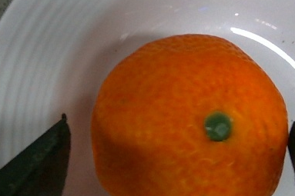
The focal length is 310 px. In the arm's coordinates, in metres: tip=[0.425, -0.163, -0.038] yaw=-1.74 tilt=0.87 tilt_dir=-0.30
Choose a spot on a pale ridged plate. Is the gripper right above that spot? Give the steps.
Pale ridged plate: at (18, 64)
Spot straight below the gripper: (179, 132)
Offset right in the image ≈ -0.058 m
Offset up in the image ≈ 0.027 m
Image right, in the arm's axes = (cos(yaw), sin(yaw)) = (cos(-1.74), sin(-1.74)) = (-0.168, -0.986)
Image up, in the arm's axes = (-sin(yaw), cos(yaw)) = (0.986, -0.168)
Move = offset right × image right + offset up × image up = -0.058 × (-0.168, -0.986) + 0.027 × (0.986, -0.168) = (0.036, 0.053) m
Goal = tip + move = (0.425, -0.163) + (0.036, 0.053) = (0.461, -0.110) m
Distance to move = √(0.036² + 0.053²) = 0.064 m
Lined up (within 0.02 m)? 0.064 ≥ 0.02, so no
